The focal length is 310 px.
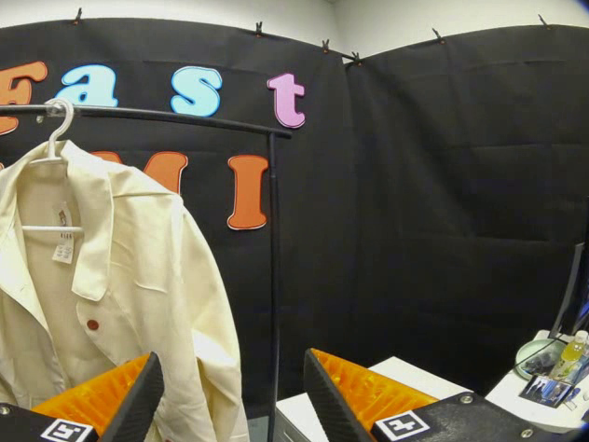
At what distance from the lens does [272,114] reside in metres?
1.186

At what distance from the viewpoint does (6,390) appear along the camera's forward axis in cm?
26.7

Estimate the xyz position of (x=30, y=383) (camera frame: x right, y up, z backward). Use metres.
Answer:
(-0.413, -0.319, -0.270)

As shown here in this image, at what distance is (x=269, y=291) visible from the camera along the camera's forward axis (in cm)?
118.1

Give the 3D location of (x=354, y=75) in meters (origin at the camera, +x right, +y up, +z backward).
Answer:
(0.378, 0.898, -1.450)

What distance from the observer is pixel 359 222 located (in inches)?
57.16

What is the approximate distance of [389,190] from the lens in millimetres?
1350

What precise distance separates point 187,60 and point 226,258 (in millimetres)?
923

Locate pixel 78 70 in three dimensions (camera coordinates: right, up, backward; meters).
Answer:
(-0.757, 0.662, -0.754)

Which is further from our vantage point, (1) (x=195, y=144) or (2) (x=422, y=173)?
(2) (x=422, y=173)

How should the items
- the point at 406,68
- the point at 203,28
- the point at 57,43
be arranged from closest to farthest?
the point at 57,43 → the point at 203,28 → the point at 406,68

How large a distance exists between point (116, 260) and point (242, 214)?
0.834 m

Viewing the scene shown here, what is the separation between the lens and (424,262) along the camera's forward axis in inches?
46.95

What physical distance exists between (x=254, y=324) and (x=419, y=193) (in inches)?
37.11

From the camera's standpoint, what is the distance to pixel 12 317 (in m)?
0.268

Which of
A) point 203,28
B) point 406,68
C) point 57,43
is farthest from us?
point 406,68

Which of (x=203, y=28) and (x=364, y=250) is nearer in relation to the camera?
(x=203, y=28)

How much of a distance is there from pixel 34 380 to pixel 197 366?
32.8 centimetres

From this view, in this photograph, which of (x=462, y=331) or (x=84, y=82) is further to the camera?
(x=462, y=331)

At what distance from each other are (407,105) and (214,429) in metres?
1.478

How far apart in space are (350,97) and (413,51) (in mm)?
470

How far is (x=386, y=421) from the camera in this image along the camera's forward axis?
7.3 cm

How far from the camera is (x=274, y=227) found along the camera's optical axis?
0.610m
